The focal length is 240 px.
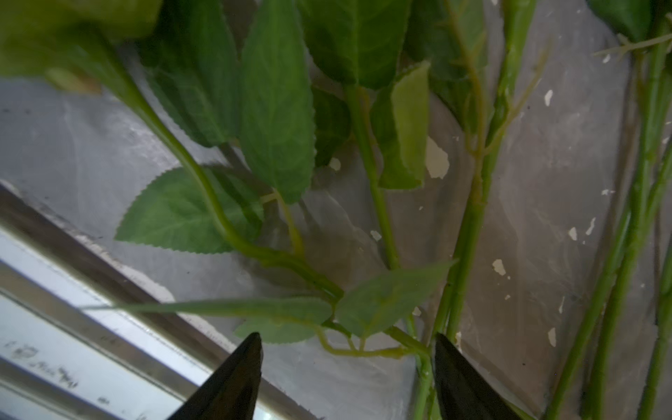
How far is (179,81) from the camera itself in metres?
0.073

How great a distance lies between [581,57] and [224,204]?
0.576ft

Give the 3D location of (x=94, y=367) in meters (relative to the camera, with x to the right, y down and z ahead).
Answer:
(-0.101, 0.059, 0.095)

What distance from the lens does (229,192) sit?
0.281 ft

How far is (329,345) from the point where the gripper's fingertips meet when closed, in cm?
2.9

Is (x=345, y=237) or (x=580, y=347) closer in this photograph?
(x=345, y=237)

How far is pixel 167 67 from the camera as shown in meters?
0.072

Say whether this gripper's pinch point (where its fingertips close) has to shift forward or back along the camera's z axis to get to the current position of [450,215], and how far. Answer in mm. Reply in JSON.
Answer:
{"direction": "forward", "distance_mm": 24}

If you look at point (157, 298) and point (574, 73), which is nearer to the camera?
point (157, 298)

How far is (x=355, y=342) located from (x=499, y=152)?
0.115 meters

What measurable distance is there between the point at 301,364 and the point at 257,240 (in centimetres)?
6.6

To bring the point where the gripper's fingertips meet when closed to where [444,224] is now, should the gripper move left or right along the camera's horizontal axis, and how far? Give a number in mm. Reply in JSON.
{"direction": "right", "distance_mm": 50}

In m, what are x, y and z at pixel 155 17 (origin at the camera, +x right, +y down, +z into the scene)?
(-0.051, -0.049, 0.063)

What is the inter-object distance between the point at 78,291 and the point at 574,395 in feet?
1.040

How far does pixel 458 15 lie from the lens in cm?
7.2

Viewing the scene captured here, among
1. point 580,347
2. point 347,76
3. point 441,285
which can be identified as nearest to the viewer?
point 347,76

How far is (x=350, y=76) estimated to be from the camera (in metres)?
0.076

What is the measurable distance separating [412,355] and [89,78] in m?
0.172

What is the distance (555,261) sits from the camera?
0.477 ft

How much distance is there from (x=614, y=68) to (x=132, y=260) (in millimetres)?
238

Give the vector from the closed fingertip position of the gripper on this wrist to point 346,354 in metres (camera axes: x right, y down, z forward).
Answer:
(0.001, 0.020, 0.029)

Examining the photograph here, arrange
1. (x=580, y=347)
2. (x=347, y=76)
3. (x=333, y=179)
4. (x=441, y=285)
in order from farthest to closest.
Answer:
(x=580, y=347) > (x=441, y=285) > (x=333, y=179) > (x=347, y=76)

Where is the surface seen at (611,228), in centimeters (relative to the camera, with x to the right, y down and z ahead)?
(17.0, 1.0, 14.9)

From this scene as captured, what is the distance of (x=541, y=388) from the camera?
0.174 metres

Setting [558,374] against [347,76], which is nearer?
[347,76]

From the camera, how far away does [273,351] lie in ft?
0.374

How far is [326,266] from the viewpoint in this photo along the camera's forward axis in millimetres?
110
